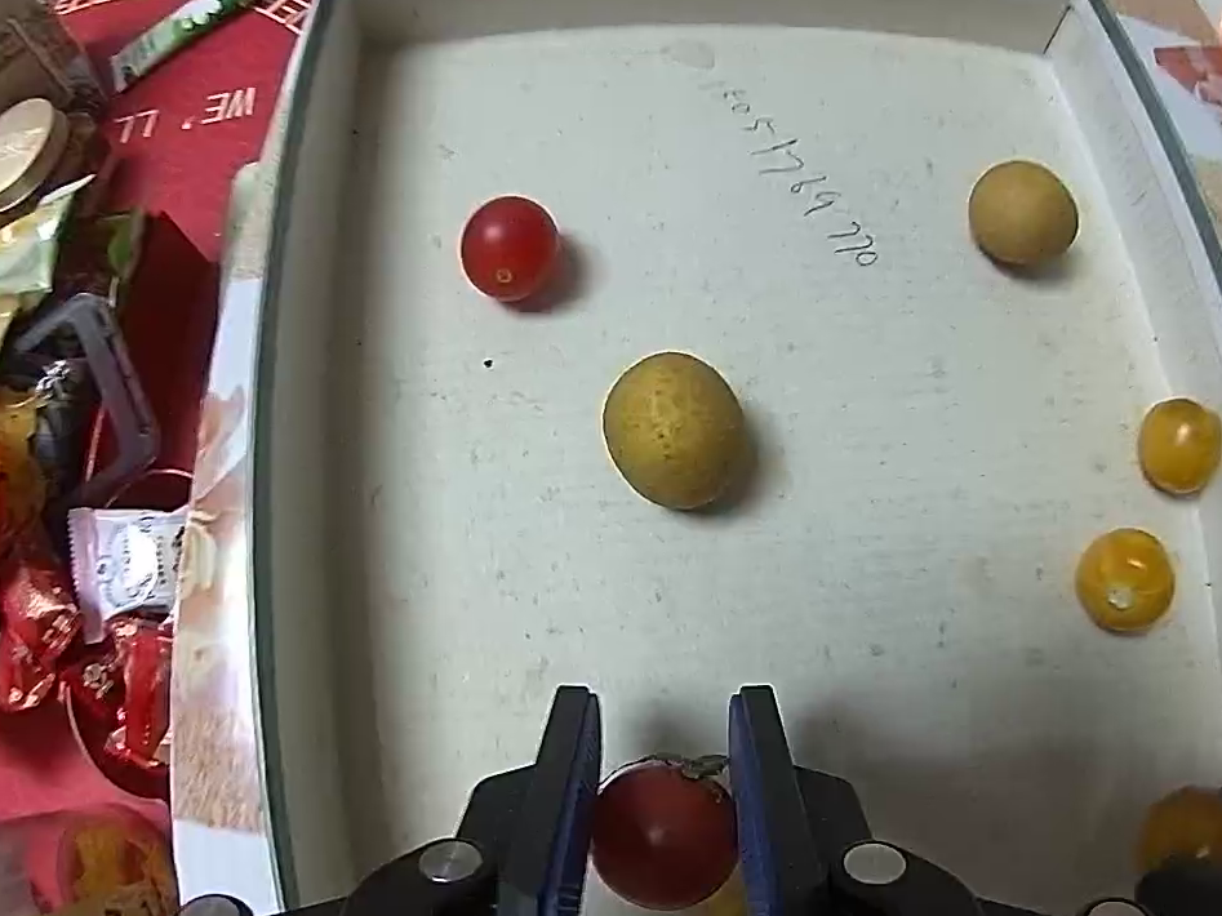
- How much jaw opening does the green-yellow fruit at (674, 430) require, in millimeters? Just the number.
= 27
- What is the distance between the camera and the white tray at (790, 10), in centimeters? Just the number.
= 18.7
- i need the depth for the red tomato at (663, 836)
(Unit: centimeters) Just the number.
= 11.0
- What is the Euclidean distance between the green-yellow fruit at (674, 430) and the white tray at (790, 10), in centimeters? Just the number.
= 13.7
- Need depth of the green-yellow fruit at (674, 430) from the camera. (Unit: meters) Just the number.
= 0.136
